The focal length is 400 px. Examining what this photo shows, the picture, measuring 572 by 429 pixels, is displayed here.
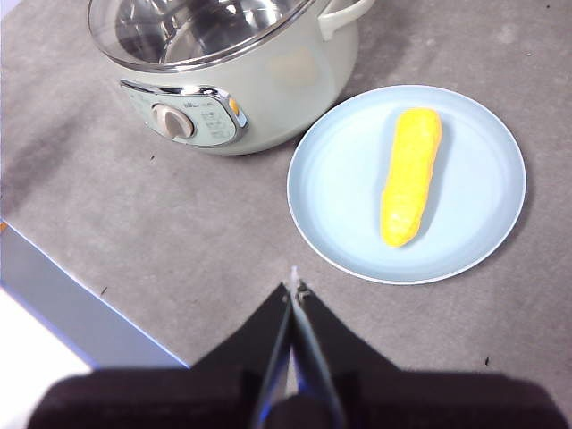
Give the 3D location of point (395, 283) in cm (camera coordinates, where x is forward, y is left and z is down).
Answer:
(31.3, -7.9, 5.5)

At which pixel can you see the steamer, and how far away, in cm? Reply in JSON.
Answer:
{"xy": [268, 80], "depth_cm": 33.8}

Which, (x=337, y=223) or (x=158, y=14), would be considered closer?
(x=337, y=223)

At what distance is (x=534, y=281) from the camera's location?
31.0 cm

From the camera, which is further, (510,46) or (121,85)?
(510,46)

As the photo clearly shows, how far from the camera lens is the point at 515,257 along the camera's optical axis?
321 millimetres

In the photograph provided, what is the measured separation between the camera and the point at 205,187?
0.427 meters

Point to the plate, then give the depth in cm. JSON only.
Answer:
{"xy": [331, 192], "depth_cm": 38.3}

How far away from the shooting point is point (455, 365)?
29.7 cm

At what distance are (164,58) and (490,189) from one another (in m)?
0.355

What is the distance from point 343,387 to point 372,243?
29.1 cm

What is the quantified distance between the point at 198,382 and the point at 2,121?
2.162 feet

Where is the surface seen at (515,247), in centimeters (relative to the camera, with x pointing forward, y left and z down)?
(32.5, -17.8, 2.7)

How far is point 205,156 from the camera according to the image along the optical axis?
1.463ft

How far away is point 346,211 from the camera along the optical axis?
0.371 m

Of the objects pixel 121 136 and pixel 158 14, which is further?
pixel 121 136

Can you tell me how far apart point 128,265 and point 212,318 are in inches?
4.39

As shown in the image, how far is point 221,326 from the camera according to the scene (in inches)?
13.91

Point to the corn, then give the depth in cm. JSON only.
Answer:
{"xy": [409, 174], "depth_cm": 33.6}

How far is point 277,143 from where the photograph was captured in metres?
0.404
